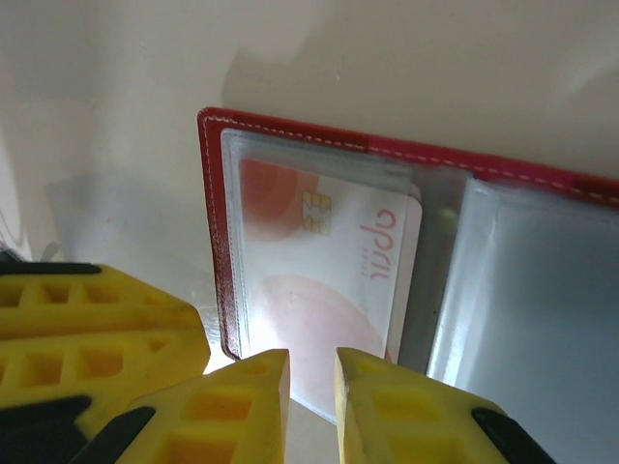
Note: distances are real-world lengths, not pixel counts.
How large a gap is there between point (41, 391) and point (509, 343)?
102 millimetres

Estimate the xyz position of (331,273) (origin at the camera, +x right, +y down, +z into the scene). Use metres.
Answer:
(0.007, 0.011, 0.105)

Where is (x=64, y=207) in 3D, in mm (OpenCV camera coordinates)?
(-148, -15, 229)

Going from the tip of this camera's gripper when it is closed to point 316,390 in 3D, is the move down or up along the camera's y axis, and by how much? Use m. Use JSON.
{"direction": "down", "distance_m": 0.021}

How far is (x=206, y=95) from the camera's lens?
12.0 cm

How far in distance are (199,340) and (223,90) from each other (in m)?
0.075

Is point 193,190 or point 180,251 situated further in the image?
point 180,251

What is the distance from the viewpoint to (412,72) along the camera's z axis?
8.1 centimetres

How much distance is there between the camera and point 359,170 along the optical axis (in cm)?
9.0

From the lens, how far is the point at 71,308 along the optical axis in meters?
0.105

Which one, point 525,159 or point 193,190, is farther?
point 193,190

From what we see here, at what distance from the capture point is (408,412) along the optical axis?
72 millimetres

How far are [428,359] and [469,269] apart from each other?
0.098 feet

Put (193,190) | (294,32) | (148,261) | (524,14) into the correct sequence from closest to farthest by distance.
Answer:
(524,14) < (294,32) < (193,190) < (148,261)

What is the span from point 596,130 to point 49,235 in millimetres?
309

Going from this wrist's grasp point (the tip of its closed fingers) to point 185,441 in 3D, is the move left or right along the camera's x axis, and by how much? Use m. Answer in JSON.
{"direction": "left", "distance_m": 0.020}

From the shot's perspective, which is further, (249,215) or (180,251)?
(180,251)

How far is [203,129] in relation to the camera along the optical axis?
124mm

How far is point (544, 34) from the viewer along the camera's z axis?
0.214 ft

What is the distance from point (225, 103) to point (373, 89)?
5.1 cm

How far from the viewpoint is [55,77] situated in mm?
175

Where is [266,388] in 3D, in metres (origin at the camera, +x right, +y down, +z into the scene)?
(-0.008, 0.029, 0.070)

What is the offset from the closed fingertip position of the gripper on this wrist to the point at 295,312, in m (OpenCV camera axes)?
(-0.005, -0.008, 0.027)

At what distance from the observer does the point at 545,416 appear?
3.24 inches

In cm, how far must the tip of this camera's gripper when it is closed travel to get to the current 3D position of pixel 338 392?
1.3

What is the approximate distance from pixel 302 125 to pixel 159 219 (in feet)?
0.312

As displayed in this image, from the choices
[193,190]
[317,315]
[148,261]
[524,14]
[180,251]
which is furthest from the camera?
[148,261]
